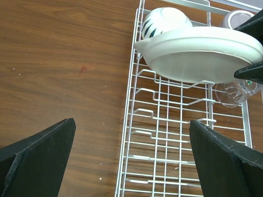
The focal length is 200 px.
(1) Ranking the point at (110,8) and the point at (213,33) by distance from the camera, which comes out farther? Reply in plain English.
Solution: The point at (110,8) lies farther out.
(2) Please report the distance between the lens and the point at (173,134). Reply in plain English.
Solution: 41.8 centimetres or so.
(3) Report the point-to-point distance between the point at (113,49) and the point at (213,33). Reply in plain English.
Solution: I'd say 27.1 centimetres.
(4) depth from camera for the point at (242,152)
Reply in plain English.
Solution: Somewhere near 8.4 centimetres.
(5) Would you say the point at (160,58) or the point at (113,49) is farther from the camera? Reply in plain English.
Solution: It's the point at (113,49).
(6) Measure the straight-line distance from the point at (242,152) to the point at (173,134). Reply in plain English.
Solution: Approximately 34.1 centimetres.
